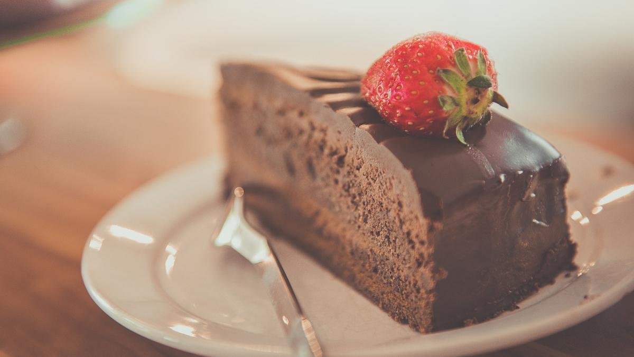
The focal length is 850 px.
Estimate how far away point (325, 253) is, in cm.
27.5
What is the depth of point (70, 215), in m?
0.307
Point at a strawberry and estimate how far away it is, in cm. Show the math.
Location: (433, 85)
Edge pixels: (362, 84), (496, 87)
Span in the image = √((496 - 362)² + (87 - 84)²) = 134 px
True span ≈ 3.4 cm
Depth = focal length × true span / span in the image = 850 × 3.4 / 134 = 21.6 cm
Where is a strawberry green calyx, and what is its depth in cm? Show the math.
Location: (468, 94)
Edge pixels: (463, 143), (479, 50)
Span in the image = √((479 - 463)² + (143 - 50)²) = 94 px
True span ≈ 2.4 cm
Depth = focal length × true span / span in the image = 850 × 2.4 / 94 = 21.7 cm
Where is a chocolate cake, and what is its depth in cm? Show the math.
Location: (397, 195)
Edge pixels: (222, 119), (565, 269)
Span in the image = √((565 - 222)² + (269 - 119)²) = 374 px
True span ≈ 10.3 cm
Depth = focal length × true span / span in the image = 850 × 10.3 / 374 = 23.4 cm
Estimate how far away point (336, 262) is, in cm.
26.8
